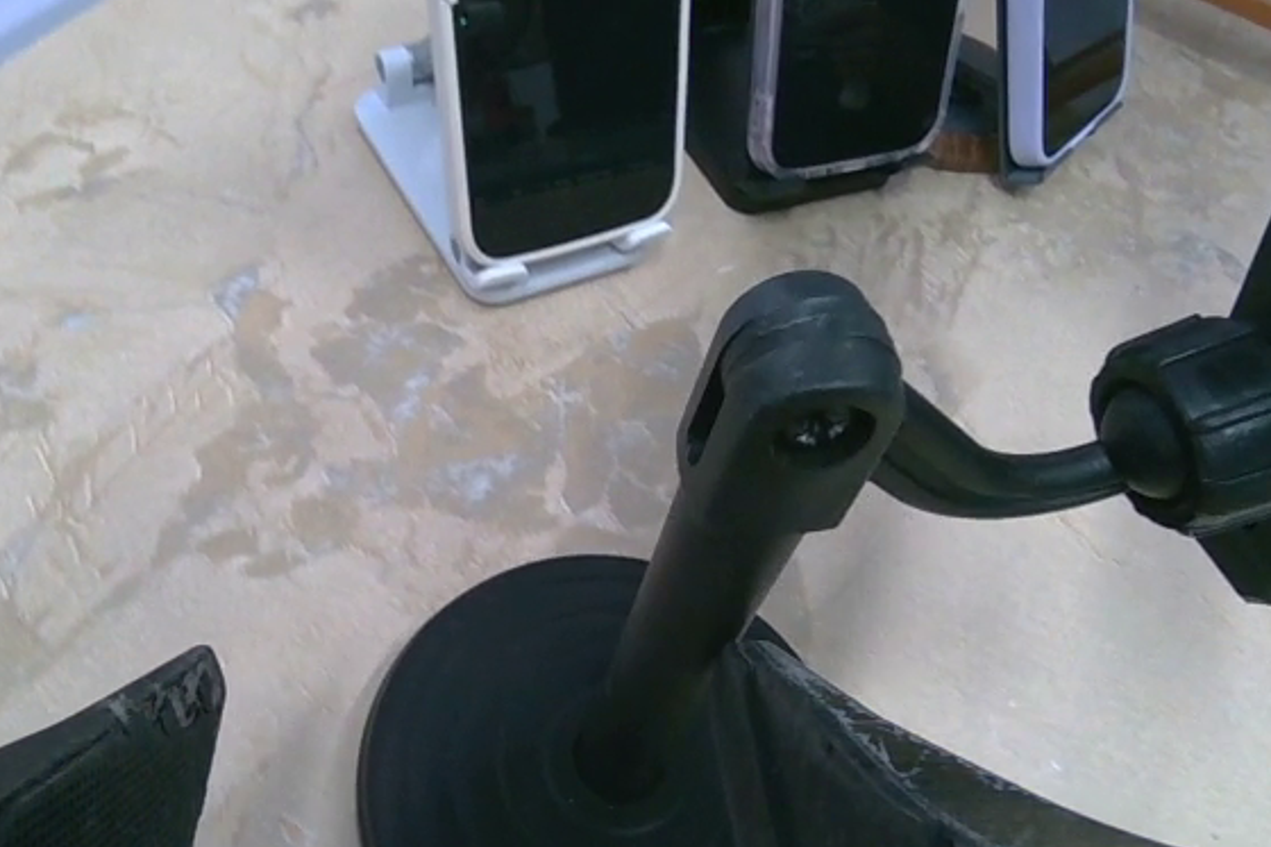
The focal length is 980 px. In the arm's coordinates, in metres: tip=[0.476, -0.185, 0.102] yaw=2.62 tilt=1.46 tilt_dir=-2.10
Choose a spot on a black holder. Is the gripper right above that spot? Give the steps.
Black holder: at (584, 829)
Spot straight below the gripper: (479, 824)
Offset right in the picture: about 0.023 m
Offset up in the picture: about 0.000 m
Picture right, in the arm's axes = (cos(yaw), sin(yaw)) = (cos(2.62), sin(2.62)) = (-0.867, 0.498)
Picture up, in the arm's axes = (-sin(yaw), cos(yaw)) = (-0.498, -0.867)
Move = offset right * picture right + offset up * picture up = 0.023 * (-0.867, 0.498) + 0.000 * (-0.498, -0.867) = (-0.020, 0.011) m
New position = tip + move = (0.476, -0.185) + (-0.020, 0.011) = (0.456, -0.174) m
Distance to move = sqrt((-0.020)^2 + 0.011^2) = 0.023 m
Lined up (within 0.02 m)? 0.023 >= 0.02, so no
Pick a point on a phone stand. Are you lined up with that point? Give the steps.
Phone stand: at (398, 114)
Spot straight below the gripper: (479, 824)
Offset right in the picture: about -0.038 m
Offset up in the picture: about 0.248 m
Picture right, in the arm's axes = (cos(yaw), sin(yaw)) = (cos(2.62), sin(2.62)) = (-0.867, 0.498)
Picture up, in the arm's axes = (-sin(yaw), cos(yaw)) = (-0.498, -0.867)
Move = offset right * picture right + offset up * picture up = -0.038 * (-0.867, 0.498) + 0.248 * (-0.498, -0.867) = (-0.091, -0.234) m
New position = tip + move = (0.476, -0.185) + (-0.091, -0.234) = (0.385, -0.419) m
Distance to move = sqrt((-0.091)^2 + (-0.234)^2) = 0.251 m
Lined up (within 0.02 m)? 0.251 >= 0.02, so no
